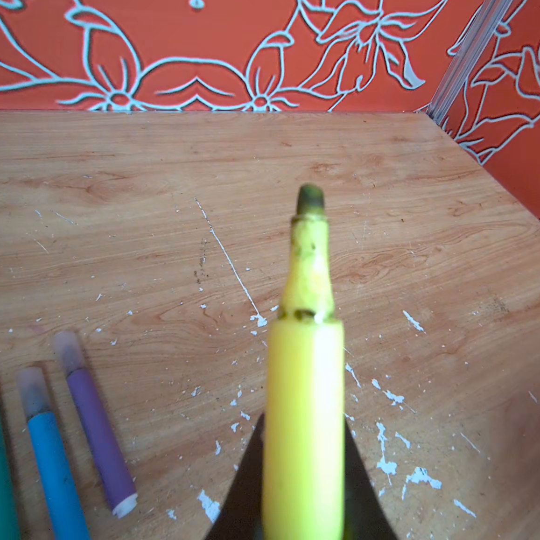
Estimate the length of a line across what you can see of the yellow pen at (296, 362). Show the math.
True size ≈ 1.5 cm
Edge pixels: (267, 362), (344, 362)
Size in the image = 344 - 267 = 77 px
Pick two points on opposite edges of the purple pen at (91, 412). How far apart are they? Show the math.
True size ≈ 13.5 cm
Edge pixels: (63, 331), (127, 513)
Size in the image = √((127 - 63)² + (513 - 331)²) = 193 px
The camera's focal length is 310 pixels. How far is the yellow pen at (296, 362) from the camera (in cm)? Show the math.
Distance from the camera = focal length × true size / size in the image = 310 × 1.5 / 77 = 6.0 cm
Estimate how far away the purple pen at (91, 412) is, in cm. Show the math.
Distance from the camera = focal length × true size / size in the image = 310 × 13.5 / 193 = 21.7 cm
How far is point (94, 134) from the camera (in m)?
0.423
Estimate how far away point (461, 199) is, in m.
0.542
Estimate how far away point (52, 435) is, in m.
0.211
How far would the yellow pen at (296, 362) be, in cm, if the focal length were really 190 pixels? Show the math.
Distance from the camera = focal length × true size / size in the image = 190 × 1.5 / 77 = 3.7 cm
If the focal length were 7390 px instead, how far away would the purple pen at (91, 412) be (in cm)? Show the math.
Distance from the camera = focal length × true size / size in the image = 7390 × 13.5 / 193 = 516.9 cm
